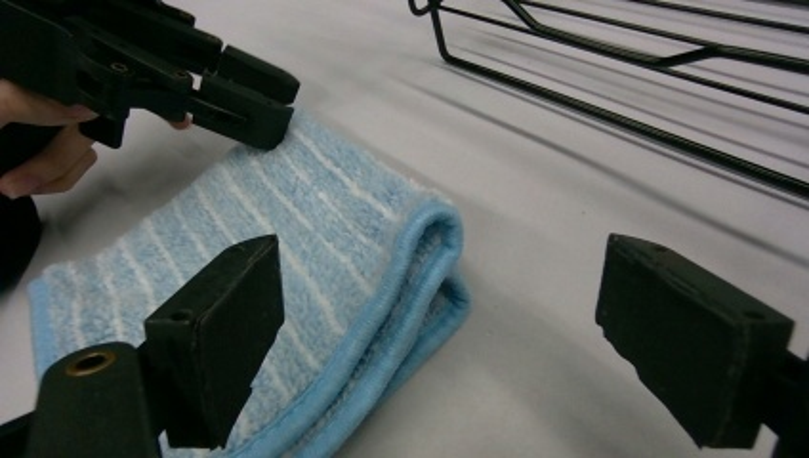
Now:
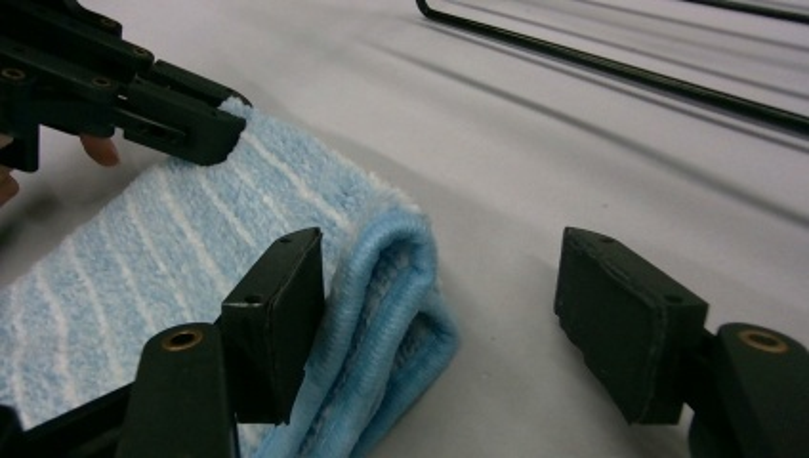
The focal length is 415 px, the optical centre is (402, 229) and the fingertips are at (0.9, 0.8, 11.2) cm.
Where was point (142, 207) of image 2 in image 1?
[212, 196]
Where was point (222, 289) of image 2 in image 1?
[290, 259]
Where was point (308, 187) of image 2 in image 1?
[359, 188]
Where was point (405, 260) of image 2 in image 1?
[438, 239]
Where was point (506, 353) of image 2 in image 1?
[505, 318]
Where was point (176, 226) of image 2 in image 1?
[246, 211]
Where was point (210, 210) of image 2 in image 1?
[273, 201]
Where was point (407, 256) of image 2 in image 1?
[439, 236]
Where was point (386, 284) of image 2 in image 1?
[424, 255]
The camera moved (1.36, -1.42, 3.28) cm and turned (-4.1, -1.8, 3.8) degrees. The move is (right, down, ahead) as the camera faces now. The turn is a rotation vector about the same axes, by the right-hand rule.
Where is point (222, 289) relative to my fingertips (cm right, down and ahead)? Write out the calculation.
In image 1: (290, 259)
Lens distortion: small
With the camera's turn undone = (290, 259) rotated by (4.1, 1.8, -3.8) degrees = (305, 236)
Disparity in x = 305 − 222 = 83 px
Pixels from centre = 305 − 402 = -97 px
Depth = (focal length × move right − pixels from centre × move ahead) ÷ disparity = (415 × 1.36 − (-97) × 3.28) ÷ 83 = (564.4 − (-318.16)) ÷ 83 = 882.56 ÷ 83 = 10.6 cm
Right of the camera = (x − centre x) × depth ÷ focal length = (222 − 402) × 10.6 ÷ 415 = -4.6 cm
Down from the camera = (y − centre y) × depth ÷ focal length = (289 − 229) × 10.6 ÷ 415 = 1.5 cm
Offset = (right, down, depth) − fingertips = (-4.6, 1.5, 10.6) − (0.9, 0.8, 11.2) = (-5.5, 0.7, -0.6) cm
Would closing now pinch that exact spot? no
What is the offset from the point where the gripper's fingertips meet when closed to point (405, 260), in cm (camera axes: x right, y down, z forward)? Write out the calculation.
In image 1: (438, 239)
Lens distortion: small
With the camera's turn undone = (438, 239) rotated by (4.1, 1.8, -3.8) degrees = (451, 206)
Disparity in y = 206 − 260 = -54 px
Pixels from centre = 206 − 229 = -23 px
Depth = (focal length × move down − pixels from centre × move ahead) ÷ disparity = (415 × (-1.42) − (-23) × 3.28) ÷ (-54) = (-589.3 − (-75.44)) ÷ (-54) = -513.86 ÷ (-54) = 9.5 cm
Right of the camera = (x − centre x) × depth ÷ focal length = (405 − 402) × 9.5 ÷ 415 = 0.1 cm
Down from the camera = (y − centre y) × depth ÷ focal length = (260 − 229) × 9.5 ÷ 415 = 0.7 cm
Offset = (right, down, depth) − fingertips = (0.1, 0.7, 9.5) − (0.9, 0.8, 11.2) = (-0.8, -0.1, -1.7) cm
Would closing now pinch that exact spot? yes
